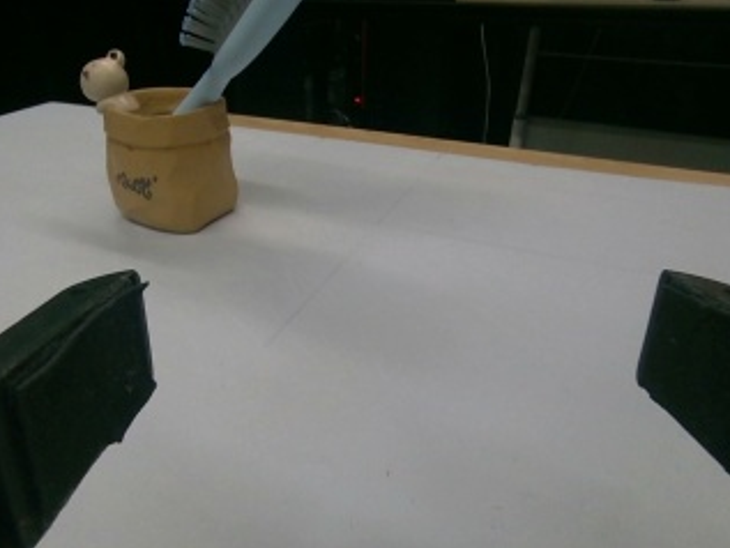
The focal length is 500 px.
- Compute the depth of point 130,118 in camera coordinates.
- 11.1 in
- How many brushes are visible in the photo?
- One brush.
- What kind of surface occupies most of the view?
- It is a flat, white tabletop with a light brown edge.
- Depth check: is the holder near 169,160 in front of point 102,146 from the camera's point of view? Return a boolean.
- true
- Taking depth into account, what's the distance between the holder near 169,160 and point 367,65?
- 72.4 in
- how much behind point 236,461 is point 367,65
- 70.4 in
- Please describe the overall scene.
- A tan, sack-shaped container with a small pale animal figure on its rim stands toward the left of a white table, holding a brush with a light blue handle. Two dark gripper fingers extend into view from the left and right sides. The background beyond the table is mostly dark.
